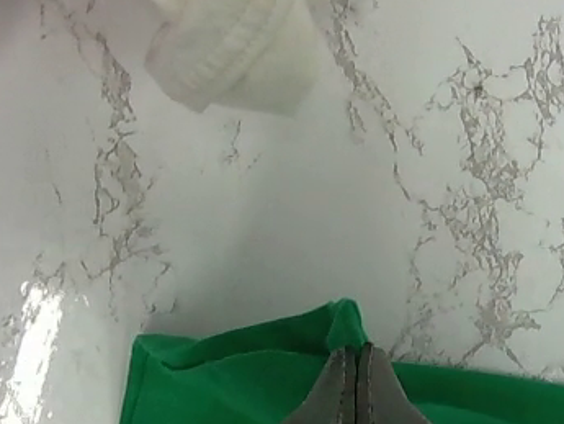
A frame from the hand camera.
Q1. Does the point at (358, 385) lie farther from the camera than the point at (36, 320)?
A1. No

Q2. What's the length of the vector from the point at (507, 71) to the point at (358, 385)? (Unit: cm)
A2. 22.3

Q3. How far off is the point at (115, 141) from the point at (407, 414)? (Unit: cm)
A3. 19.2

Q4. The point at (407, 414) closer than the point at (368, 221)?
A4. Yes

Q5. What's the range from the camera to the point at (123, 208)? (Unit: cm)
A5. 25.8

